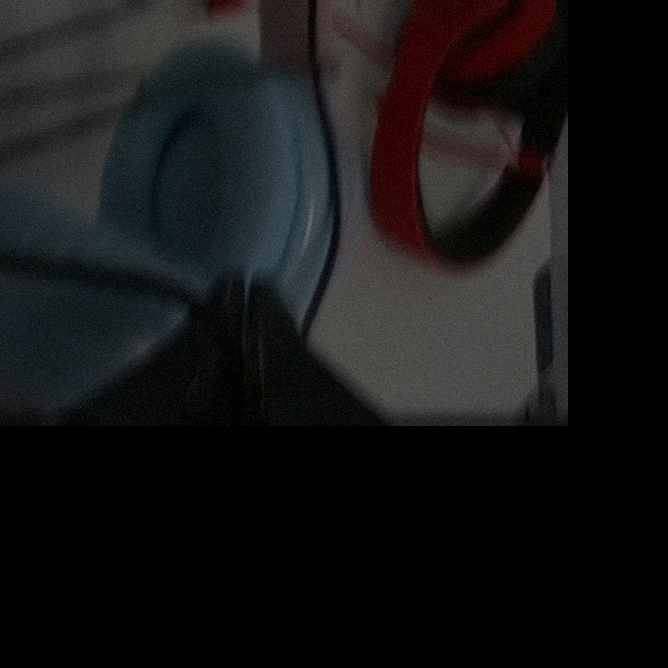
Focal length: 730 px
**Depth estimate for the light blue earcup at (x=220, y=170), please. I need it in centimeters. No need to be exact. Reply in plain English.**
Seen from the camera, the light blue earcup at (x=220, y=170) lies at a depth of 20cm.

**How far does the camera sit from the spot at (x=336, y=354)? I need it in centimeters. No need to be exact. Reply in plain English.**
The camera sees the spot at (x=336, y=354) at a depth of 44cm.

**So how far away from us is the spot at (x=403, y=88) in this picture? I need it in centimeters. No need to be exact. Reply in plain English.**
The range from the camera to the spot at (x=403, y=88) is 40cm.

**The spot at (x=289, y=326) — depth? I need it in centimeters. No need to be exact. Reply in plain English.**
Relative to the camera, the spot at (x=289, y=326) sits at a depth of 11cm.

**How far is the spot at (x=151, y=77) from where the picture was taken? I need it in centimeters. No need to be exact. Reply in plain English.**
The distance between the lens and the spot at (x=151, y=77) is 22cm.

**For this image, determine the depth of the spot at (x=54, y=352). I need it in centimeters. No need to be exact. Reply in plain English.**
Looking through the camera, the spot at (x=54, y=352) is about 18cm away.

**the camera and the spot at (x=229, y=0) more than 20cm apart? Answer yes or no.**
Yes

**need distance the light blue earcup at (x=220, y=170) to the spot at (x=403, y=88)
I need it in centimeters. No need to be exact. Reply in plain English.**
A string stretched from the light blue earcup at (x=220, y=170) to the spot at (x=403, y=88) would measure 22cm.

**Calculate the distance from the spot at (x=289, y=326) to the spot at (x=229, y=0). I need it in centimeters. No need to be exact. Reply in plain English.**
Straight-line distance, the spot at (x=289, y=326) to the spot at (x=229, y=0): 25cm.

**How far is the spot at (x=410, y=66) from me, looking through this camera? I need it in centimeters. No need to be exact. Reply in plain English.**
The distance from the camera to the spot at (x=410, y=66) is 40cm.

